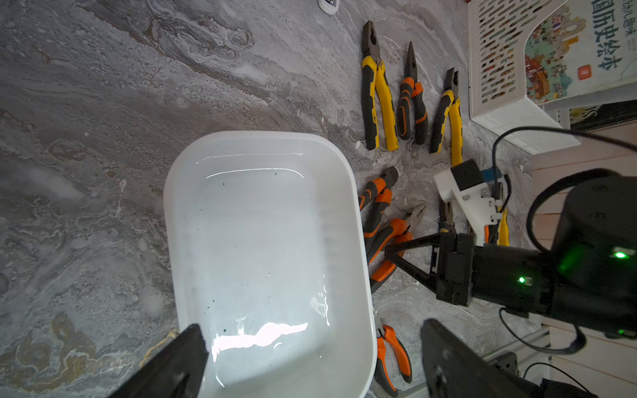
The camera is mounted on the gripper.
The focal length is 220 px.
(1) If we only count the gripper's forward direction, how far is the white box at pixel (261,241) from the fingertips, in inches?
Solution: About 5.1 in, forward only.
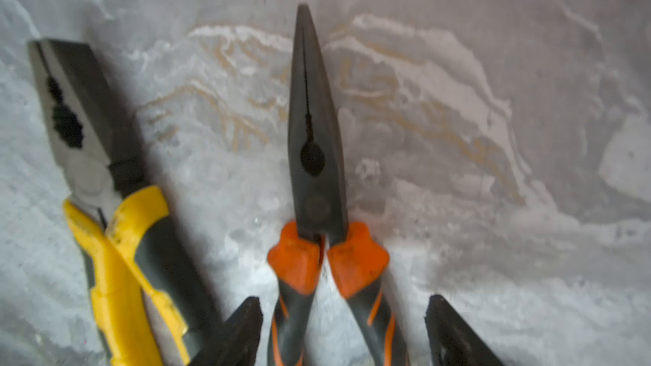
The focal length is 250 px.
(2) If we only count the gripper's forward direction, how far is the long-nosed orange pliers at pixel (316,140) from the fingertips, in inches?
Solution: About 0.4 in, forward only.
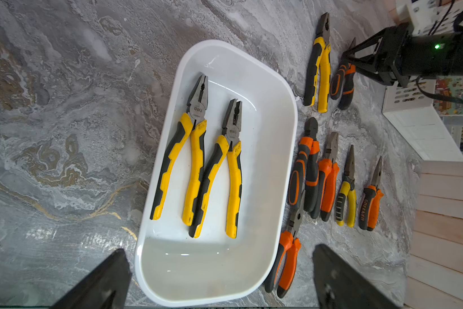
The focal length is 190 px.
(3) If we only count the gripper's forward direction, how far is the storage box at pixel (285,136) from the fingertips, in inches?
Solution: About 6.6 in, forward only.
